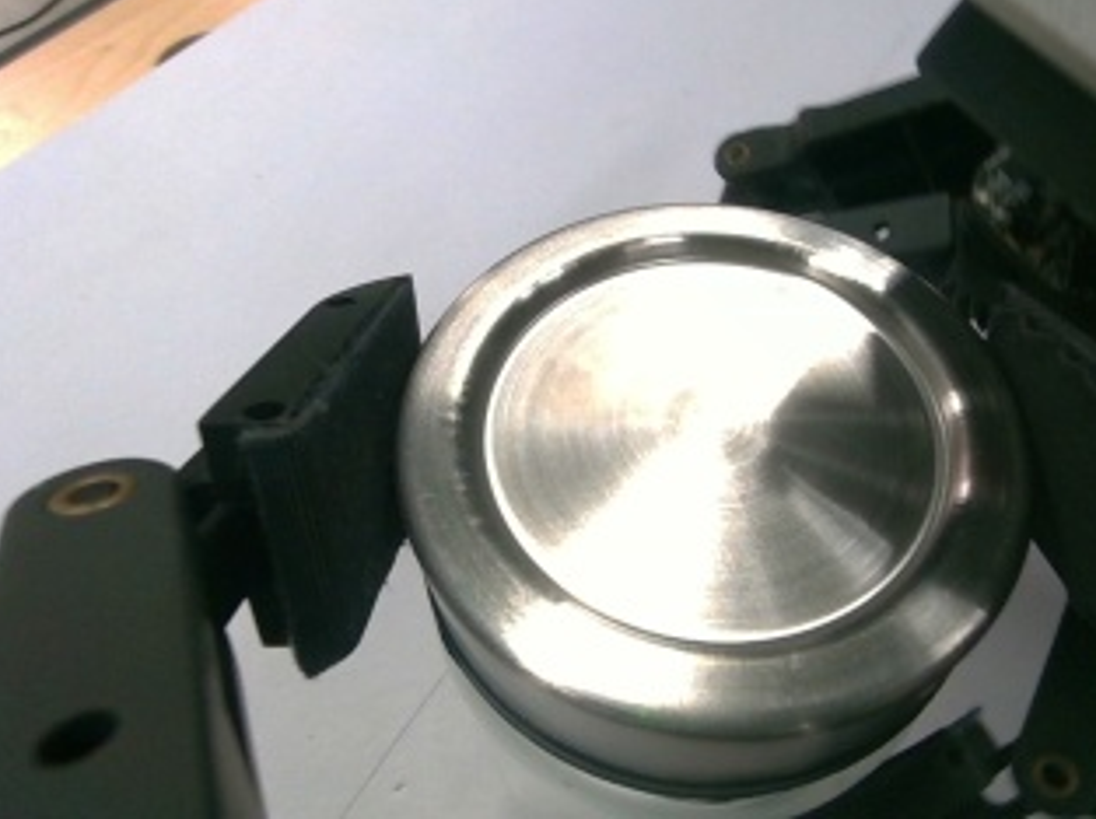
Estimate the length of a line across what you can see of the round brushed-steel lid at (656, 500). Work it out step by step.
Physical span ≈ 7.0 cm
Endpoints: (404, 500), (1024, 500)
Span in pixels = 1024 - 404 = 620 px
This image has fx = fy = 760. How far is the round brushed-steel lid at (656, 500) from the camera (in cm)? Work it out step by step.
Distance = focal length × physical span / span in pixels = 760 × 7.0 / 620 = 8.6 cm
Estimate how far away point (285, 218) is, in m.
0.313
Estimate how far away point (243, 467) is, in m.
0.074
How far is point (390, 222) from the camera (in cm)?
31.1
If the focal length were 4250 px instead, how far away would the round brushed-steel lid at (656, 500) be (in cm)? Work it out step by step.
Distance = focal length × physical span / span in pixels = 4250 × 7.0 / 620 = 48.0 cm
